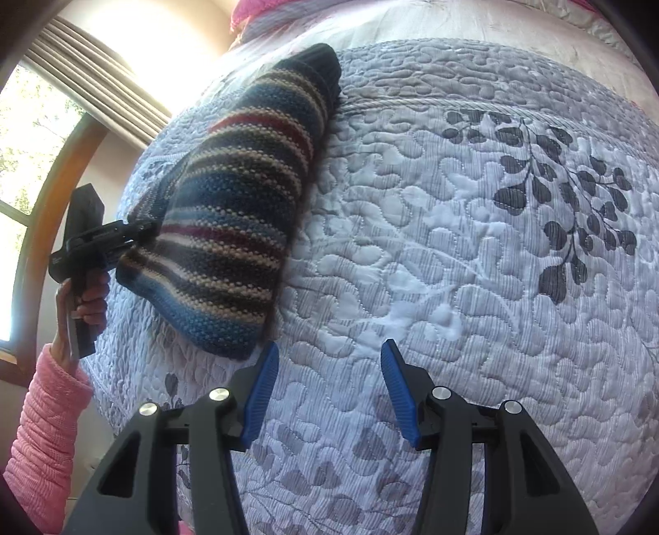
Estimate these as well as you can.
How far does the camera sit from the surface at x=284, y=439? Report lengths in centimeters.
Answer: 15.7cm or so.
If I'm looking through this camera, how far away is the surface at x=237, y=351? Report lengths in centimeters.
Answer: Around 17.0cm.
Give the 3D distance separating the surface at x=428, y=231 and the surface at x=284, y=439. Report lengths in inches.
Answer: Looks like 7.1in.
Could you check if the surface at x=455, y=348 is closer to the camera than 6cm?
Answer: No.
